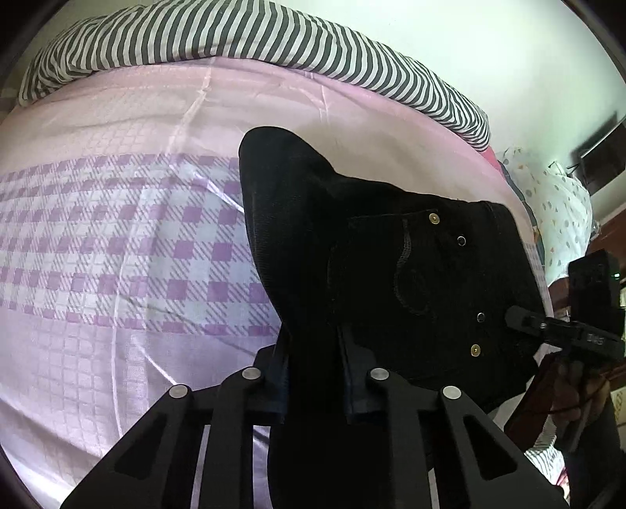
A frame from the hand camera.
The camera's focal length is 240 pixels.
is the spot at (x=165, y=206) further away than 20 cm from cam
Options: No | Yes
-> No
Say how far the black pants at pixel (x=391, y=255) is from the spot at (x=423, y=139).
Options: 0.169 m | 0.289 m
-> 0.289 m
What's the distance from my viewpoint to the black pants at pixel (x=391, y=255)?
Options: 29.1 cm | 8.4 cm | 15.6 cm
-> 15.6 cm
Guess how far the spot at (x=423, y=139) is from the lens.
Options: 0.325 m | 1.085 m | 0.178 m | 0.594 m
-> 0.325 m
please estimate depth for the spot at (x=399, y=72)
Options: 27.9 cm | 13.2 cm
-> 27.9 cm
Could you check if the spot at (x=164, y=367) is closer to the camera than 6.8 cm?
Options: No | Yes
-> No
